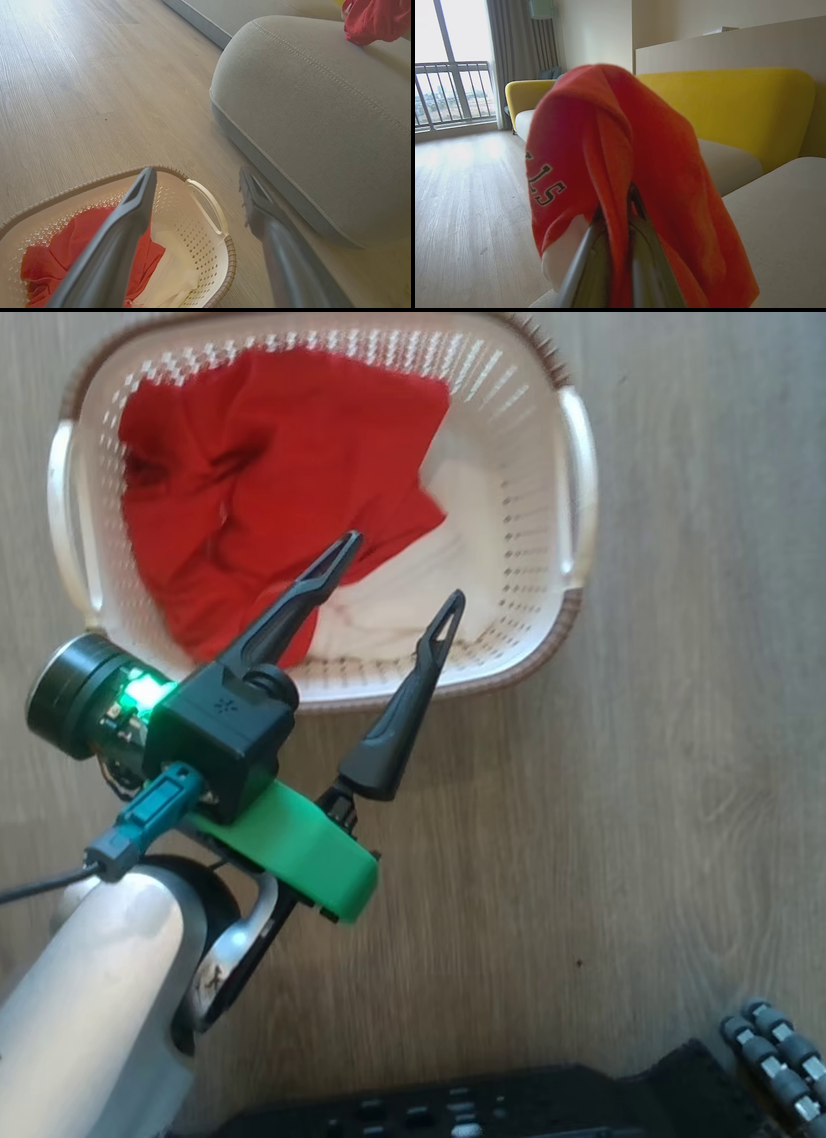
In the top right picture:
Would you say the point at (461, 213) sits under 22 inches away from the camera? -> no
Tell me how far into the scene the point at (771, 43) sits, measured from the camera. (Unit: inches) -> 44.3 inches
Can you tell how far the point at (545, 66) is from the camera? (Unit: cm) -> 340.8 centimeters
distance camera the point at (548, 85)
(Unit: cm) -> 250.6 centimeters
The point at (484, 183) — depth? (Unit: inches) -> 57.6 inches
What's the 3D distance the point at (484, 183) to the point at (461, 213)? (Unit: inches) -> 13.6 inches
